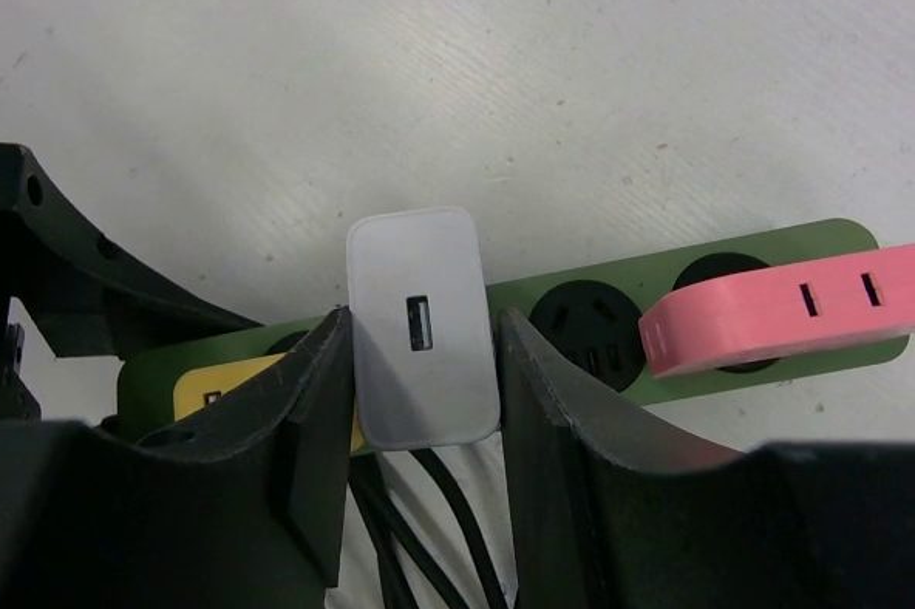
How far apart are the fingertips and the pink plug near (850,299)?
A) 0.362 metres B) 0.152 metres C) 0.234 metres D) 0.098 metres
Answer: D) 0.098 metres
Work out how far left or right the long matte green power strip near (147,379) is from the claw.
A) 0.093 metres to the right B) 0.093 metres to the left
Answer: B) 0.093 metres to the left
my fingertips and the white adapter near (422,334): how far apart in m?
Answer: 0.009 metres
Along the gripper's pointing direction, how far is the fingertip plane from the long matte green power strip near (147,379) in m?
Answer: 0.013 metres
